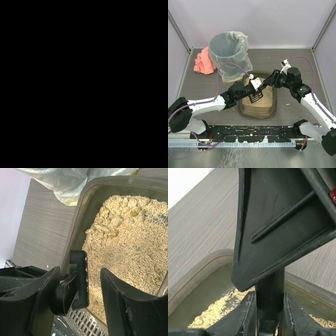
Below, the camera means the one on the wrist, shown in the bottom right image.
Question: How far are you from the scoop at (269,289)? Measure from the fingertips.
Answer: 20 mm

